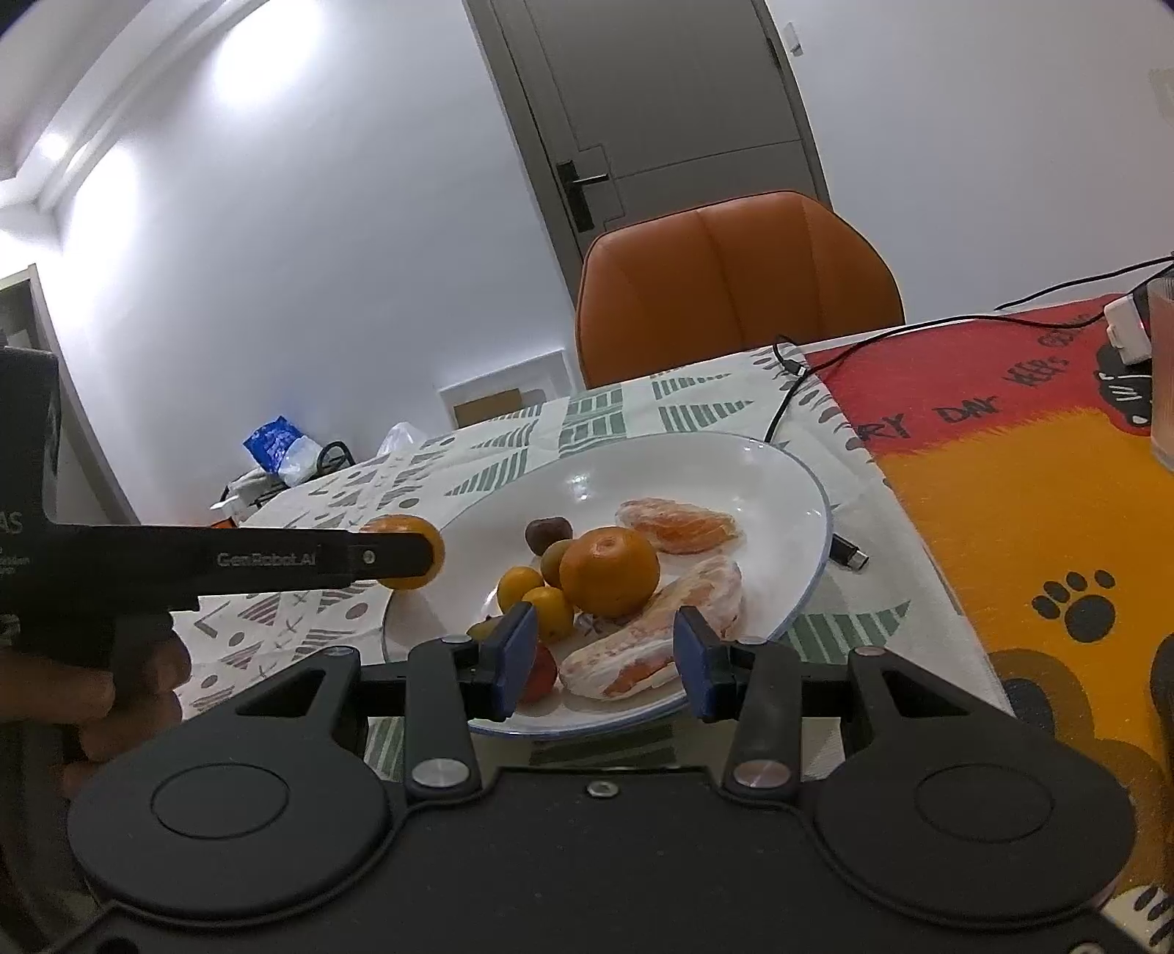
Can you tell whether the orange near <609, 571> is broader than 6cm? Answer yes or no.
no
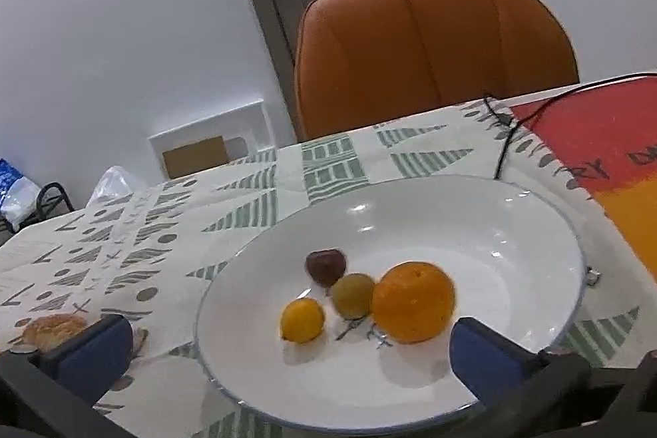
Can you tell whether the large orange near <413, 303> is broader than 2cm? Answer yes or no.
yes
